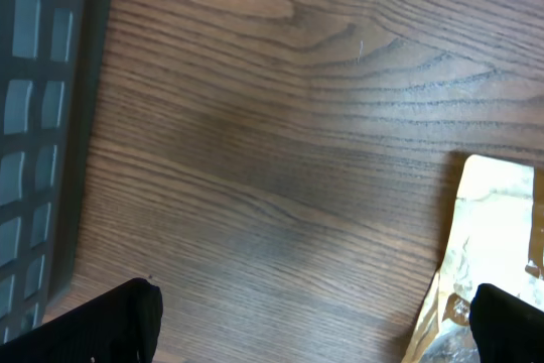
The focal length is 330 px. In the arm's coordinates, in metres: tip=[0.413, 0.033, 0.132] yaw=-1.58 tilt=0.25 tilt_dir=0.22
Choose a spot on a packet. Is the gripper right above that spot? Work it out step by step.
Packet: pixel (540, 242)
Spot straight below the gripper: (323, 188)
Offset right in the picture ≈ 0.129 m
Offset up in the picture ≈ -0.021 m
Picture right, in the arm's axes = (cos(yaw), sin(yaw)) = (cos(-1.58), sin(-1.58)) = (-0.009, -1.000)
Picture up, in the arm's axes = (-sin(yaw), cos(yaw)) = (1.000, -0.009)
Move = offset right × picture right + offset up × picture up = 0.129 × (-0.009, -1.000) + (-0.021) × (1.000, -0.009) = (-0.022, -0.129) m
Goal = tip + move = (0.413, 0.033) + (-0.022, -0.129) = (0.391, -0.096) m
Length of the move = √((-0.022)² + (-0.129)²) = 0.131 m
Lined up (within 0.02 m)? 0.131 ≥ 0.02, so no
